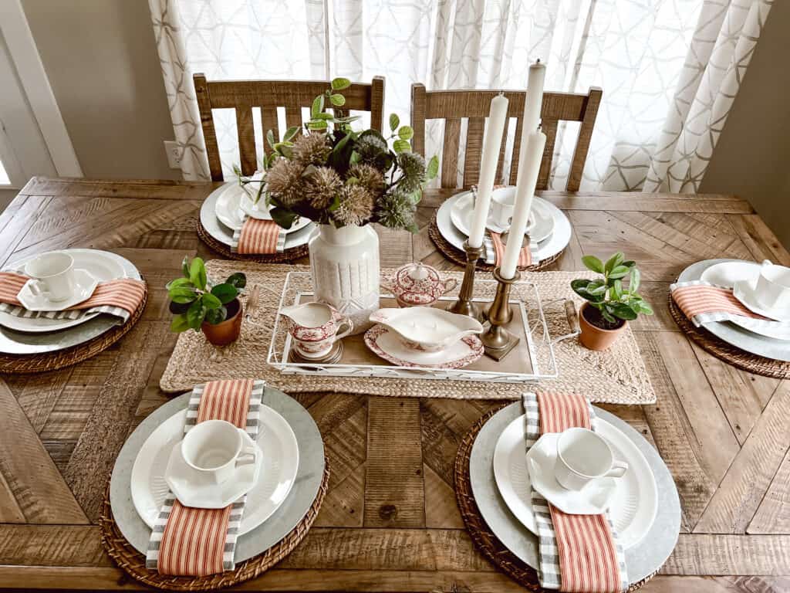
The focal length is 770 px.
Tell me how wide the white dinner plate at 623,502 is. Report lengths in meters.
About 0.261 meters across.
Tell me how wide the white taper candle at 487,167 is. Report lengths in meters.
About 0.024 meters across.
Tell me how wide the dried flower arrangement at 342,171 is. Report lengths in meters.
About 0.323 meters across.
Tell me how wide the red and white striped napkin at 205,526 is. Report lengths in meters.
About 0.114 meters across.
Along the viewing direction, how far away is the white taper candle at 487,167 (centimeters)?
The depth is 126.9 centimeters.
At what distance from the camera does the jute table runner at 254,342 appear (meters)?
Roughly 1.447 meters.
